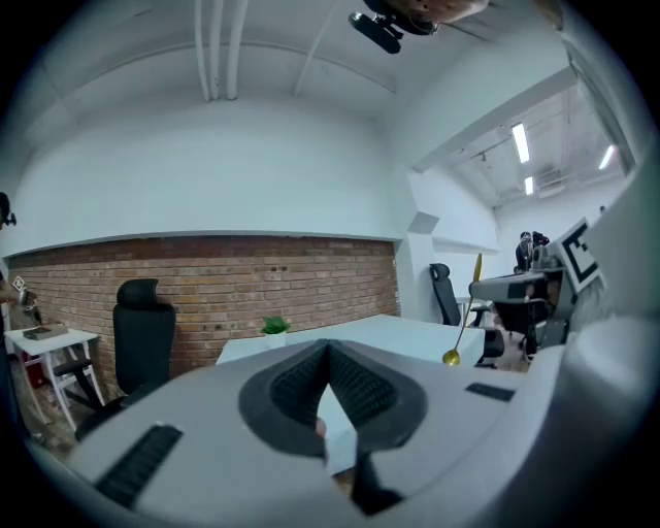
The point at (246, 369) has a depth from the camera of 6 cm.
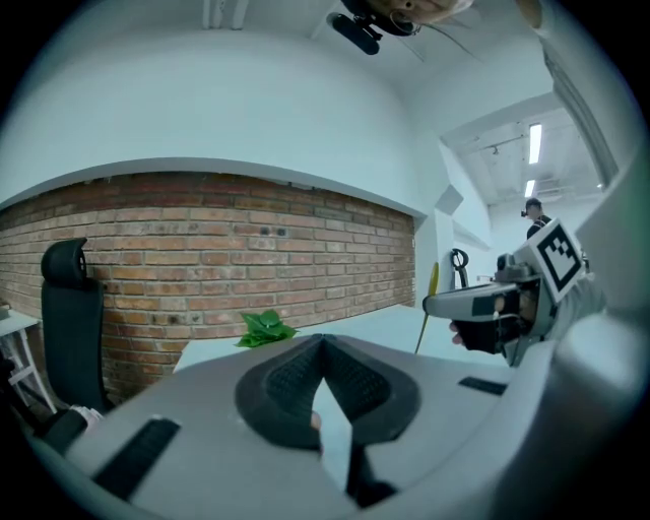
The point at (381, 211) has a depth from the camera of 97 cm.
